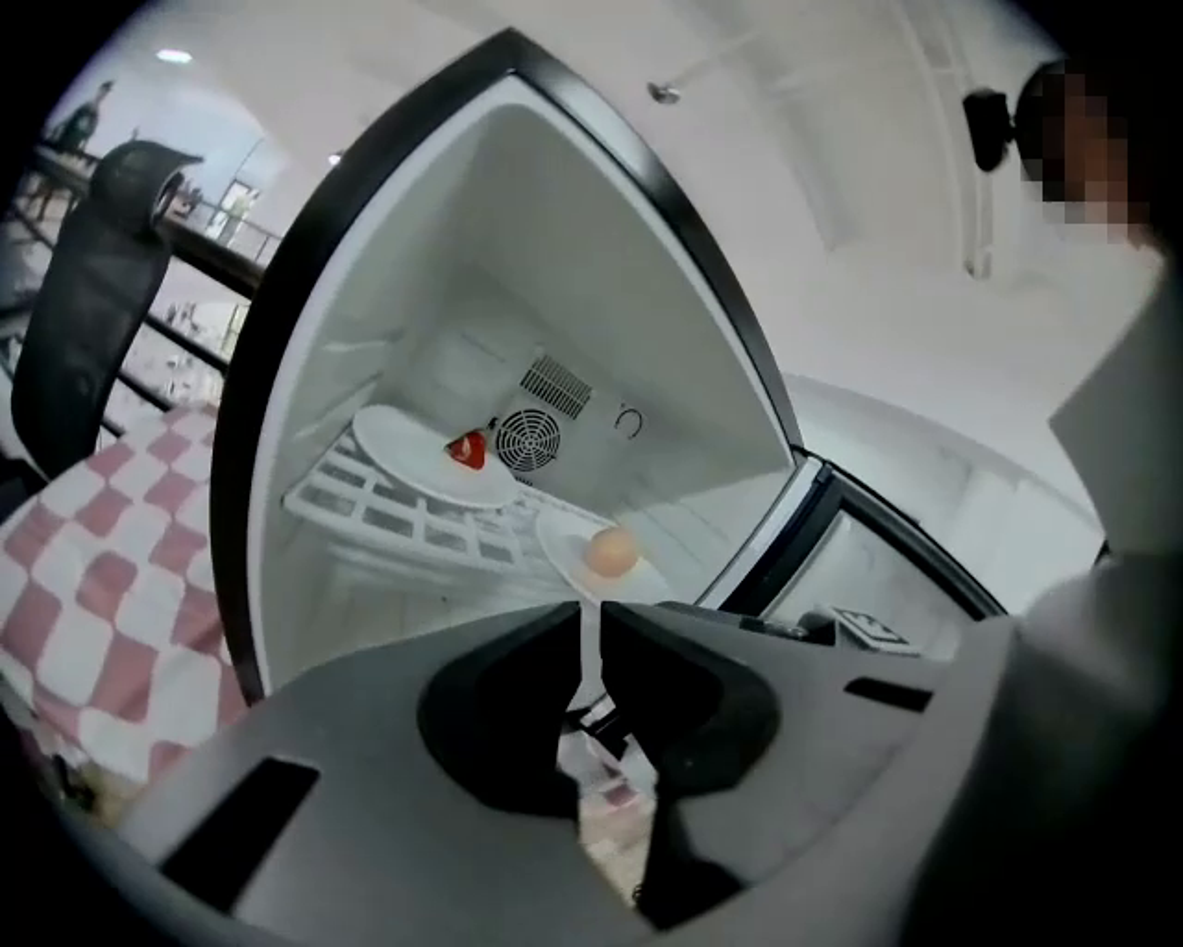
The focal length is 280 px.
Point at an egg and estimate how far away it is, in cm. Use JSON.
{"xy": [610, 553], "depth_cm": 22.5}
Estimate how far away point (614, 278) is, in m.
0.145
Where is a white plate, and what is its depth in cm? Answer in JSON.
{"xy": [392, 439], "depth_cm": 18.9}
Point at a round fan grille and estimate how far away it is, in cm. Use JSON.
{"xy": [527, 435], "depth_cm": 32.1}
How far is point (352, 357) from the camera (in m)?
0.111
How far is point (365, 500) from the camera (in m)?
0.131
